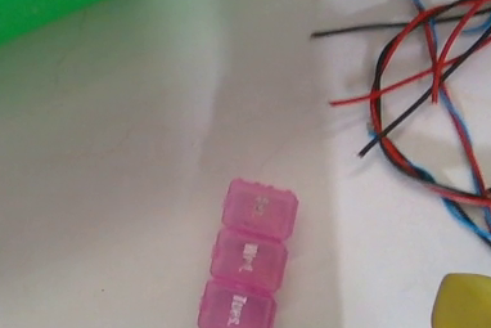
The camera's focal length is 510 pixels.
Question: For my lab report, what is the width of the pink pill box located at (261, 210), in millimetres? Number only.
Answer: 27

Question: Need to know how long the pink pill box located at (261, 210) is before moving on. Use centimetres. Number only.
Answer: 4.0

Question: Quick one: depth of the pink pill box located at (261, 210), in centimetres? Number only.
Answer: 28.4

